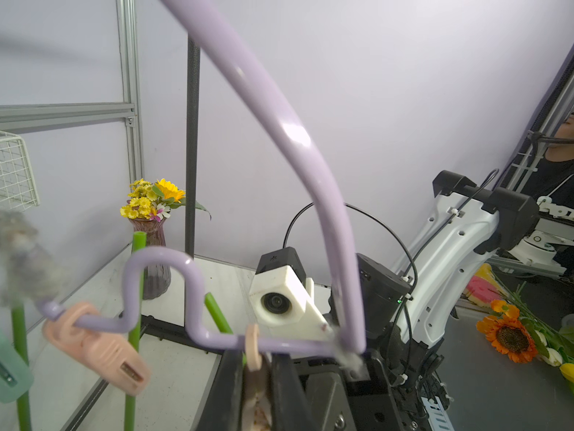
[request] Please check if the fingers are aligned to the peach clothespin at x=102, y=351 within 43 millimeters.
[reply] no
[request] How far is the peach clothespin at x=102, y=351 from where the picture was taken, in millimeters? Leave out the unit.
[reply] 101
